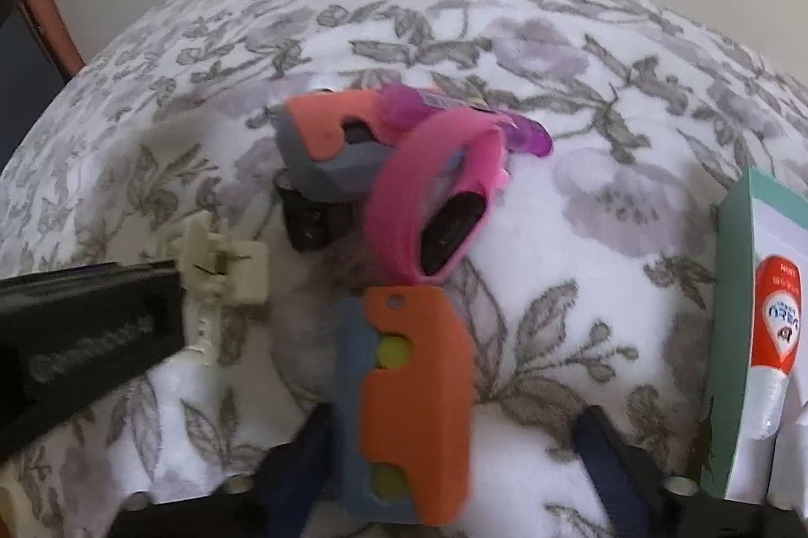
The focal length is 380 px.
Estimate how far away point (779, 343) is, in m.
0.105
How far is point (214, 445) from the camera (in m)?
0.116
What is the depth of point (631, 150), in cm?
16.5
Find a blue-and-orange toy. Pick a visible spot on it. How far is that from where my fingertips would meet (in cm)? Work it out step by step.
Where the fingertips would meet: at (457, 410), depth ≈ 12.9 cm
Blue-and-orange toy: at (404, 398), depth ≈ 10.2 cm
Ahead = object depth - fingertip depth = 10.2 - 12.9 = -2.7 cm
Right of the fingertips ≈ -1.5 cm
Down from the fingertips ≈ -1.1 cm
Straight-line distance = √(ahead² + right² + down²) = √((-2.7)² + (-1.5)² + (-1.1)²) = 3.3 cm
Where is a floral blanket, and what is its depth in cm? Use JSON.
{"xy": [584, 295], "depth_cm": 13.7}
